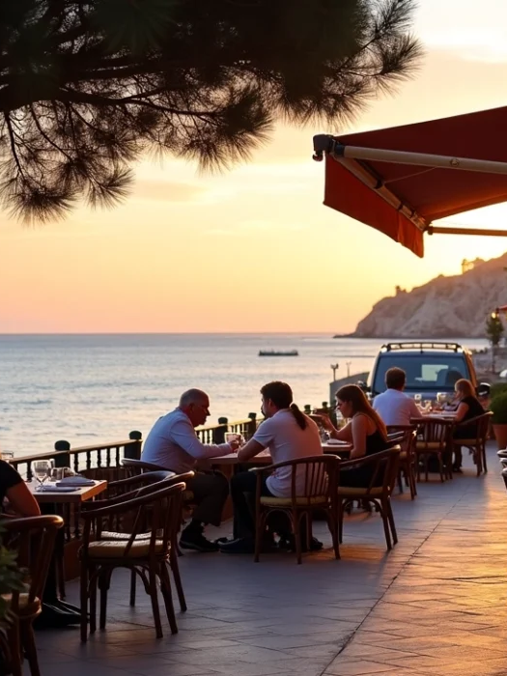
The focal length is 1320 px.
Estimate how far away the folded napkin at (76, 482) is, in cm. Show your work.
Edges: (55, 484), (96, 481)
Real size ≈ 26.9 cm
Size in the image = √((96 - 55)² + (484 - 481)²) = 41 px
Distance from the camera = focal length × real size / size in the image = 1320 × 26.9 / 41 = 866.0 cm
